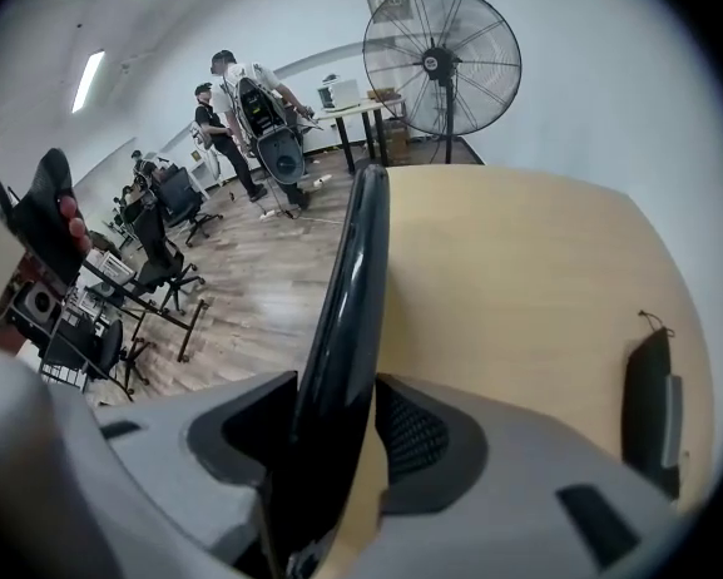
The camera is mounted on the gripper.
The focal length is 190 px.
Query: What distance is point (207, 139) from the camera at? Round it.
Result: 1.59 m
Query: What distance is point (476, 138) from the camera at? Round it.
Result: 1.74 m
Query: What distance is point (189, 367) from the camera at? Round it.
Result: 1.10 m
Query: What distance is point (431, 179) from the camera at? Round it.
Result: 0.46 m
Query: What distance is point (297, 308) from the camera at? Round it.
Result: 1.24 m
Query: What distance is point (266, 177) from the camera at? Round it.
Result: 2.72 m
